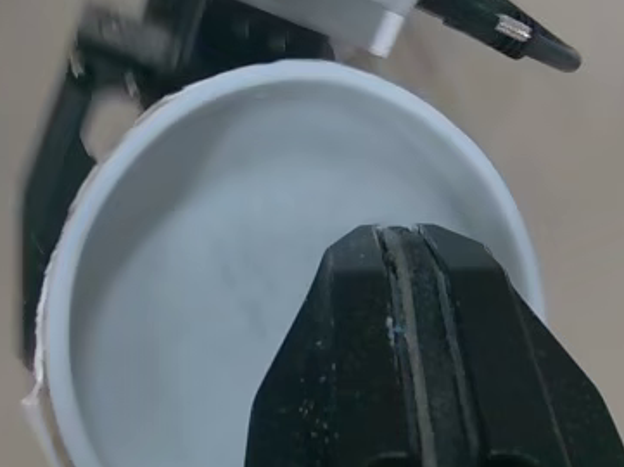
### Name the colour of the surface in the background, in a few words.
Beige or light tan

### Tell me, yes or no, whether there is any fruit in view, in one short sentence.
No, there is no fruit in view.

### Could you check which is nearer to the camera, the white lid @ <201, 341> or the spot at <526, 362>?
spot at <526, 362>

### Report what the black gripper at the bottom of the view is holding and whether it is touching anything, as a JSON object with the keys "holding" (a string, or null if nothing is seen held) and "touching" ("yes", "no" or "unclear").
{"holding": null, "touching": "unclear"}

